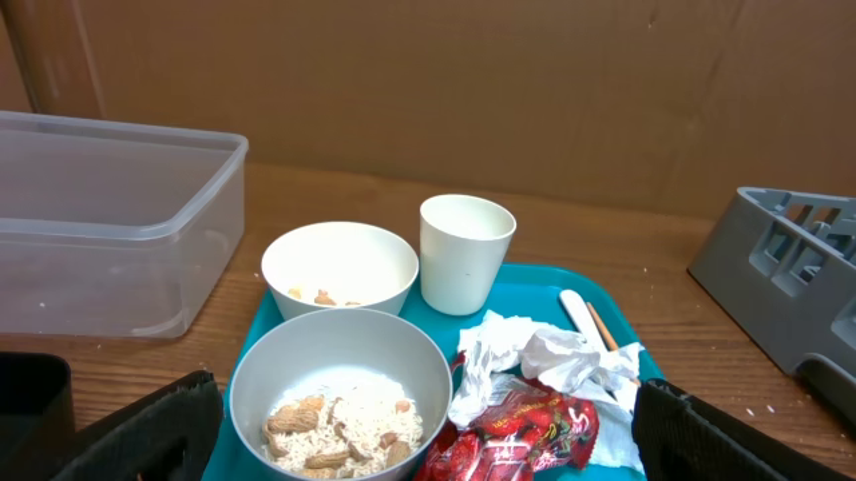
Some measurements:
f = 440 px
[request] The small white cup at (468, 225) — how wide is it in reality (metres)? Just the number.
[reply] 0.066
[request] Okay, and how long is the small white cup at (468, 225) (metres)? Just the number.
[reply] 0.102
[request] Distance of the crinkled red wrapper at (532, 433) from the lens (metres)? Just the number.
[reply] 0.212
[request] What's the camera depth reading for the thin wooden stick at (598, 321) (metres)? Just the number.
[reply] 0.381
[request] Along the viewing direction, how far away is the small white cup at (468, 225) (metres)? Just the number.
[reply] 0.381
